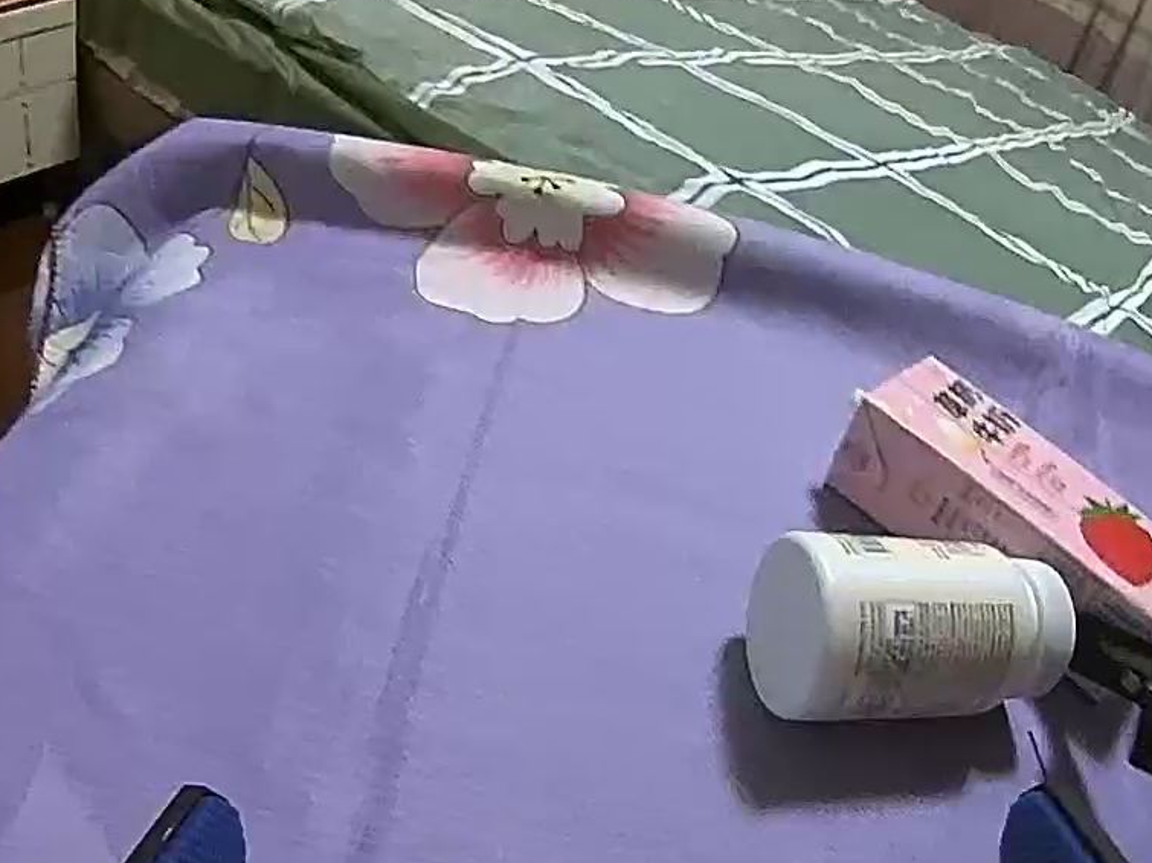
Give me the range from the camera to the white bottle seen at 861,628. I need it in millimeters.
210 mm
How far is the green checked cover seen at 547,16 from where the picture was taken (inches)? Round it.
47 in
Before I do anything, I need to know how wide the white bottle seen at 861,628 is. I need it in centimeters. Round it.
4 cm
